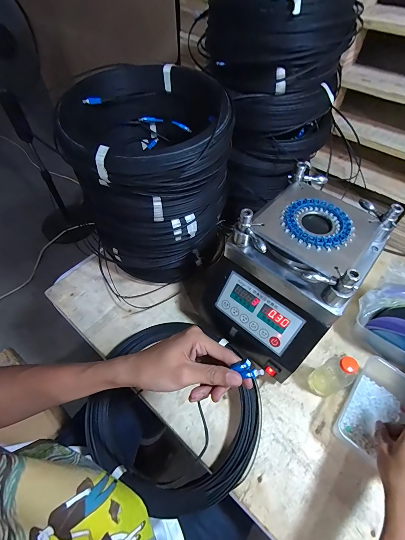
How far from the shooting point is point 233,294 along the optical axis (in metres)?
0.503

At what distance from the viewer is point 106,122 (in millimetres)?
580

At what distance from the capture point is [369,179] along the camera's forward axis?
83.5cm

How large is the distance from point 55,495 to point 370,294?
0.622 meters

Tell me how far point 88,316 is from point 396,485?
621mm

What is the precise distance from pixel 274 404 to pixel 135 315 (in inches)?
14.20

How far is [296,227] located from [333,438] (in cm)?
40.2

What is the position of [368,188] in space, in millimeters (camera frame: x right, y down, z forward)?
(522, -255, 837)

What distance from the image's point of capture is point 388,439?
15.69 inches

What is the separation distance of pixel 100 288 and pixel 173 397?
1.073ft

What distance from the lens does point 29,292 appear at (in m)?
1.626

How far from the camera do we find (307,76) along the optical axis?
54.7 cm

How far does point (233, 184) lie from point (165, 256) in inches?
8.65

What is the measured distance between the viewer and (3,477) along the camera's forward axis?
23.4 cm

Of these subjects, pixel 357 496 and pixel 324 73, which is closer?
pixel 357 496

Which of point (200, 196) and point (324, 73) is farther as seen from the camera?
point (324, 73)

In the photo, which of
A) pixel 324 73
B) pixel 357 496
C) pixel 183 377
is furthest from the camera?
pixel 324 73

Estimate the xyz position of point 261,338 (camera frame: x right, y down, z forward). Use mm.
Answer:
(108, 125, 484)

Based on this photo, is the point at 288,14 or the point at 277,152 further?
the point at 277,152

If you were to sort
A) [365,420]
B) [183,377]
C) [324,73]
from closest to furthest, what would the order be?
[183,377] → [365,420] → [324,73]

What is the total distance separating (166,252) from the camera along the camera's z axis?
1.865 feet

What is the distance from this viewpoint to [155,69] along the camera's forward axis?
1.767ft

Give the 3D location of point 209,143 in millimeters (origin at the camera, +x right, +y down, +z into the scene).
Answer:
(11, -196, 413)
